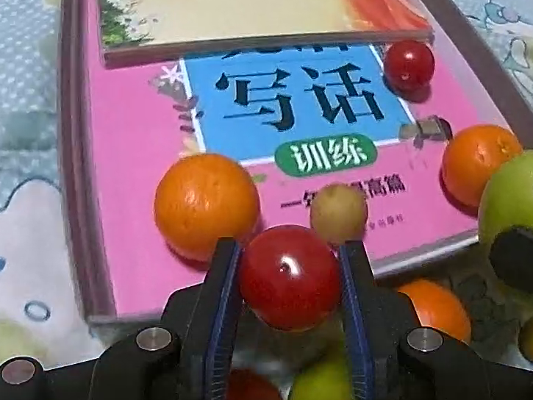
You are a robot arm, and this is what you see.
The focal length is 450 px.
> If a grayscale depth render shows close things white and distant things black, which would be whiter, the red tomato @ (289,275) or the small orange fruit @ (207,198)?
the red tomato
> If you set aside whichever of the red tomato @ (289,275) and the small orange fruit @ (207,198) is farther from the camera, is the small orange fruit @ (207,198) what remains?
no
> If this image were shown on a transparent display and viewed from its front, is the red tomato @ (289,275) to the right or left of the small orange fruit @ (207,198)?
right
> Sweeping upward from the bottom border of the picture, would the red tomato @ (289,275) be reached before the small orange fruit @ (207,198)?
yes
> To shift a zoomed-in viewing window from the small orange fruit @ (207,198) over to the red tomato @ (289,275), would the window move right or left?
right
